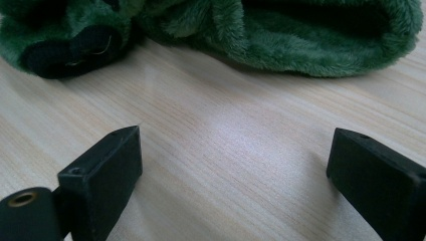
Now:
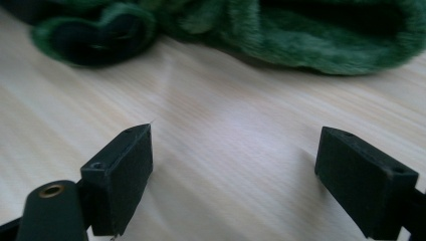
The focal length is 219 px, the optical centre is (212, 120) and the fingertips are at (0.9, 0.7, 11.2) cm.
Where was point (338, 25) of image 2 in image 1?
[324, 26]
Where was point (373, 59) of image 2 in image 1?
[359, 61]
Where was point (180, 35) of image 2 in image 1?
[163, 39]
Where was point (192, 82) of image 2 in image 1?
[175, 86]
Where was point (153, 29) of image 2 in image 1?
[130, 37]
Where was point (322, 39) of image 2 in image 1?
[308, 41]
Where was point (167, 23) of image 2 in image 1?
[149, 27]
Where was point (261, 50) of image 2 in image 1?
[247, 56]
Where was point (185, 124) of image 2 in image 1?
[167, 128]
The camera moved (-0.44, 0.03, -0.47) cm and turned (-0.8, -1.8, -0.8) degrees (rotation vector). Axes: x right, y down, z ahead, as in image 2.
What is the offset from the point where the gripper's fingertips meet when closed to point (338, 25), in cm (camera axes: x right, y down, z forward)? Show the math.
In image 1: (324, 26)
Lens distortion: small
Without the rotation = (324, 26) rotated by (0.8, 1.8, 0.8) degrees = (335, 22)
Shift in x = 335 - 338 = -3 px, too small to triangulate
Estimated depth: about 13.8 cm
Right of the camera = (x - centre x) * depth / focal length = (338 - 212) * 13.8 / 219 = 7.9 cm
Down from the camera = (y - centre y) * depth / focal length = (25 - 120) * 13.8 / 219 = -6.0 cm
From the fingertips = (right, down, depth) - fingertips = (7.9, -6.0, 13.8) - (0.9, 0.7, 11.2) = (7.0, -6.7, 2.6) cm
Between the fingers? no
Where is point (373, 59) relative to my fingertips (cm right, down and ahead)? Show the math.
In image 1: (359, 61)
Lens distortion: small
Without the rotation = (359, 61) rotated by (0.8, 1.8, 0.8) degrees = (371, 59)
Shift in x = 371 - 373 = -2 px, too small to triangulate
Estimated depth: about 12.4 cm
Right of the camera = (x - centre x) * depth / focal length = (373 - 212) * 12.4 / 219 = 9.1 cm
Down from the camera = (y - centre y) * depth / focal length = (59 - 120) * 12.4 / 219 = -3.5 cm
From the fingertips = (right, down, depth) - fingertips = (9.1, -3.5, 12.4) - (0.9, 0.7, 11.2) = (8.2, -4.2, 1.2) cm
Between the fingers? no
